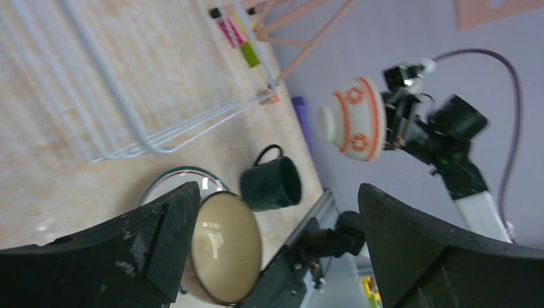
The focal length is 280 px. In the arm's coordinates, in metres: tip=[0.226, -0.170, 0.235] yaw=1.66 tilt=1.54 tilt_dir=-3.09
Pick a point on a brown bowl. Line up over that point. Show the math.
Brown bowl: pixel (225, 246)
Going straight down, the gripper lands at: (71, 257)
Gap right in the image ≈ 0.164 m
Gap up in the image ≈ 0.054 m
Image right, in the arm's axes = (cos(yaw), sin(yaw)) = (cos(1.66), sin(1.66)) = (-0.089, 0.996)
Image up, in the arm's axes = (-sin(yaw), cos(yaw)) = (-0.996, -0.089)
Move = gap right × image right + gap up × image up = 0.164 × (-0.089, 0.996) + 0.054 × (-0.996, -0.089) = (-0.068, 0.159) m
Goal = tip + move = (0.226, -0.170) + (-0.068, 0.159) = (0.158, -0.011) m
Length of the move = √((-0.068)² + 0.159²) = 0.173 m
Lined up to begin with (within 0.02 m)? 0.173 ≥ 0.02, so no
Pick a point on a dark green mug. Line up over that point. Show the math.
Dark green mug: pixel (272, 183)
Going straight down, the gripper lands at: (71, 257)
Gap right in the image ≈ 0.214 m
Gap up in the image ≈ 0.167 m
Image right, in the arm's axes = (cos(yaw), sin(yaw)) = (cos(1.66), sin(1.66)) = (-0.089, 0.996)
Image up, in the arm's axes = (-sin(yaw), cos(yaw)) = (-0.996, -0.089)
Move = gap right × image right + gap up × image up = 0.214 × (-0.089, 0.996) + 0.167 × (-0.996, -0.089) = (-0.185, 0.198) m
Goal = tip + move = (0.226, -0.170) + (-0.185, 0.198) = (0.041, 0.028) m
Length of the move = √((-0.185)² + 0.198²) = 0.271 m
Lined up to begin with (within 0.02 m)? 0.271 ≥ 0.02, so no
